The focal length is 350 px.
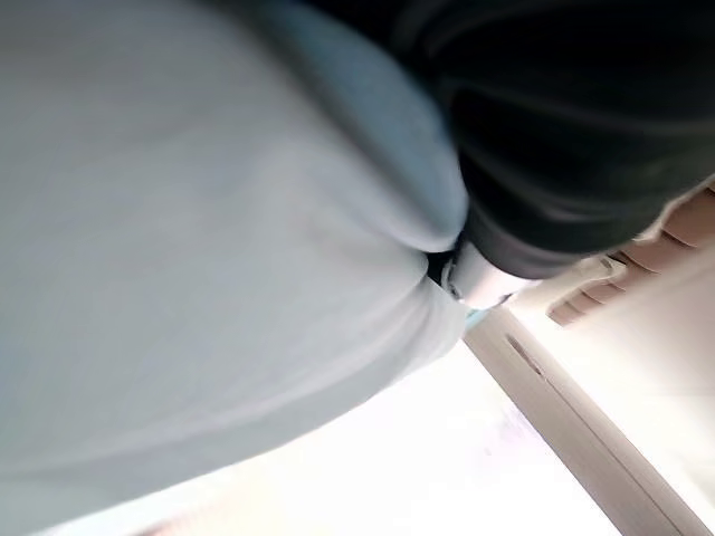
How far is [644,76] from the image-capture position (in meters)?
0.091

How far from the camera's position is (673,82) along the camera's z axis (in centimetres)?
8.9

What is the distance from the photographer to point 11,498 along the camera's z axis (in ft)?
0.562

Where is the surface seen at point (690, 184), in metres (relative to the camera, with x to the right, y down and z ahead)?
(0.109, -0.035, 0.117)

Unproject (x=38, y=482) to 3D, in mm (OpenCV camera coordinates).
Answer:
(-162, 97, 171)

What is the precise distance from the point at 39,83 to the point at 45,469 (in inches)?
6.87

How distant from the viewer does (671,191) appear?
0.117m

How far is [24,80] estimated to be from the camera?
10.0cm

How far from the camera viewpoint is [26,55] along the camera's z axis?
10.0 centimetres

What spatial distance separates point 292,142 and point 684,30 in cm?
8.8

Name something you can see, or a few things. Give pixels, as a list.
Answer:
- dark cover (559,134)
- sheet (201,246)

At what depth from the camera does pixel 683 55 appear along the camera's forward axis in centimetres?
7.0

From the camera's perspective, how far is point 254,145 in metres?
0.108
